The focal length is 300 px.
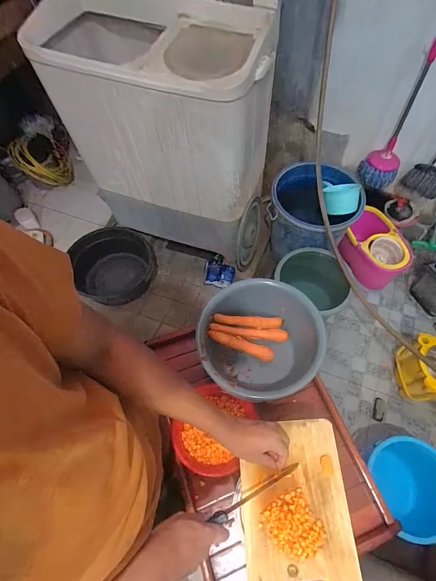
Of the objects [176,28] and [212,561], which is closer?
[212,561]

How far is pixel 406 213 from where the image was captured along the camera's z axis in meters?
1.652

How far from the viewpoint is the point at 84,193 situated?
184.6 centimetres

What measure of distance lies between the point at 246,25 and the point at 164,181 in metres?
0.538

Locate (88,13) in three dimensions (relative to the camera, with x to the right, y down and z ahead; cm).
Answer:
(-41.4, -90.2, 114.0)

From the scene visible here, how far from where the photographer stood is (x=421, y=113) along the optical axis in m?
1.407

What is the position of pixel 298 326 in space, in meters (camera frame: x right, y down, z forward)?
(0.221, 0.102, 0.788)

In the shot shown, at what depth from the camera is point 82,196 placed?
1.857m

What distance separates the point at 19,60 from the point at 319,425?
1.609 meters

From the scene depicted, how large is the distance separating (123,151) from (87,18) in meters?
0.436

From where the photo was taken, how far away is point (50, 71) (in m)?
0.995

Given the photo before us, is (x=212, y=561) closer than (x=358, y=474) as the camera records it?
Yes

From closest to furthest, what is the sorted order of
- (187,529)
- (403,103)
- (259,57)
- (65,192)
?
(187,529)
(259,57)
(403,103)
(65,192)

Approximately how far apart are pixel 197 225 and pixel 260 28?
2.264ft

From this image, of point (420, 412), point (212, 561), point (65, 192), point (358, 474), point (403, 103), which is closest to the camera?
point (212, 561)

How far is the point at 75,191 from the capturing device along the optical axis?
1854 mm

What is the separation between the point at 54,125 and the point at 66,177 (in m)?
0.278

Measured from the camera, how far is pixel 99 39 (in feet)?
3.928

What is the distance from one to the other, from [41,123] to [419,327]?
7.651 ft

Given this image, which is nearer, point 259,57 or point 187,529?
point 187,529

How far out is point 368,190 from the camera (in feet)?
5.429

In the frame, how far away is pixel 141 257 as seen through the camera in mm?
1656

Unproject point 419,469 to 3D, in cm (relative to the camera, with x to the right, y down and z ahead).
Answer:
(68.8, 61.2, 90.5)
